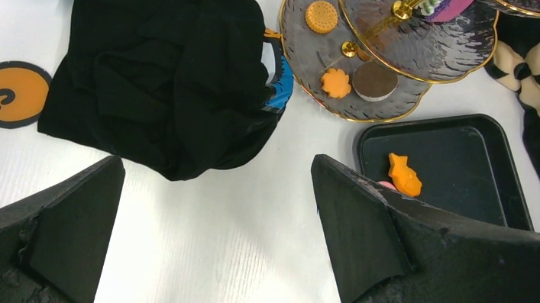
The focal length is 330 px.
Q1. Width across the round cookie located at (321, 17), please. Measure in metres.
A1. approximately 0.048 m

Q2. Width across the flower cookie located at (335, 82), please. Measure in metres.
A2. approximately 0.039 m

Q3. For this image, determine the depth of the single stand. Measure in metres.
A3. approximately 0.466 m

